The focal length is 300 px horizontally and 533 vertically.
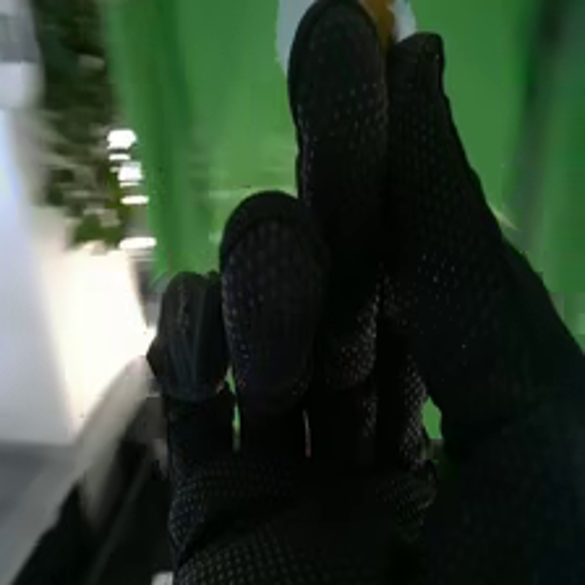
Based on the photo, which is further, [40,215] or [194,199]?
[40,215]

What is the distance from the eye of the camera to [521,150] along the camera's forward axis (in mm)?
1046

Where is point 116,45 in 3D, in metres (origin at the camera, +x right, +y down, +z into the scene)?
(-0.662, -0.509, 1.081)

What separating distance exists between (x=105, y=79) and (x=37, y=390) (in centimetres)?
157.5

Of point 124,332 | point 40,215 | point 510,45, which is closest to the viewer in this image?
point 510,45

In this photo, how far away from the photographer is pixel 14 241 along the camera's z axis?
2193mm

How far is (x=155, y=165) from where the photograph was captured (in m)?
1.18

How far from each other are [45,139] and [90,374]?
1.21m

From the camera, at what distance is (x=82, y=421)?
2.68 metres

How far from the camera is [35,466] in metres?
2.59

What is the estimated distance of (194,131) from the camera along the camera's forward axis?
1167 millimetres

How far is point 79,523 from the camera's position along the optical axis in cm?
258.2

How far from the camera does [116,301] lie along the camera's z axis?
2.97 m

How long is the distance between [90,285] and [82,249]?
20.9 cm

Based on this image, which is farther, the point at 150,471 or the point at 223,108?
the point at 150,471

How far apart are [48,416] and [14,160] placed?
1220 mm

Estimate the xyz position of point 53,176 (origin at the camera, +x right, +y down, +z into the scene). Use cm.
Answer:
(-189.9, -50.5, 229.5)

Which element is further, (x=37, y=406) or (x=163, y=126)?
(x=37, y=406)

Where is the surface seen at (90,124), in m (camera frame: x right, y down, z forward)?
(-1.685, -0.769, 2.400)

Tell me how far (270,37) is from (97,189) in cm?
215.4

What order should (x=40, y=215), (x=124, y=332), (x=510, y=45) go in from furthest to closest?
(x=124, y=332), (x=40, y=215), (x=510, y=45)

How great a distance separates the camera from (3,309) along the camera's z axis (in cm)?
230.3

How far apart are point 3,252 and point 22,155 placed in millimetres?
456
